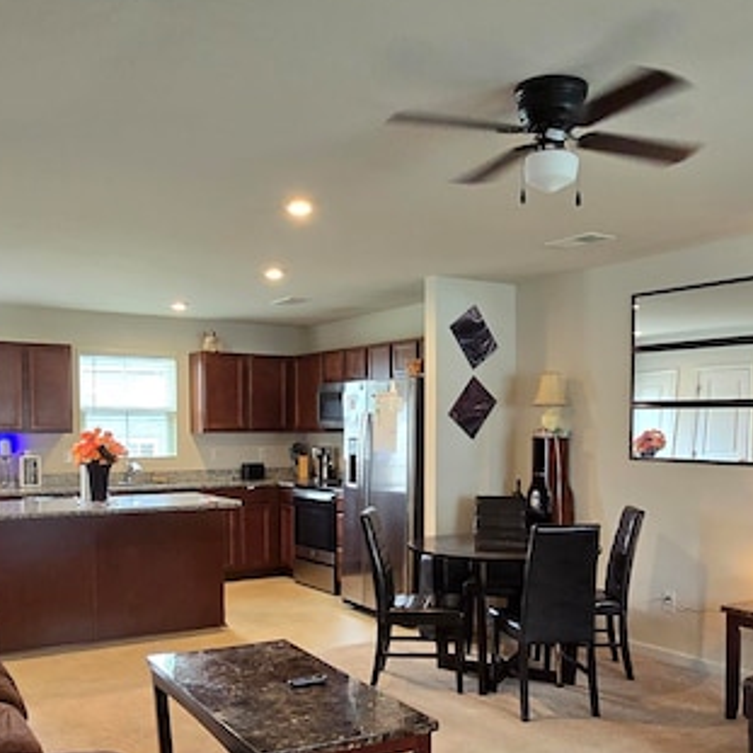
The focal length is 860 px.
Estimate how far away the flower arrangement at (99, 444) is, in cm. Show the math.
Endpoints: (71, 451), (127, 449)
Physical size ~ 38.3 cm
Size in pixels = sqrt((127 - 71)**2 + (451 - 449)**2) = 56 px
Depth = focal length * physical size / size in pixels = 860 * 38.3 / 56 = 588.2 cm
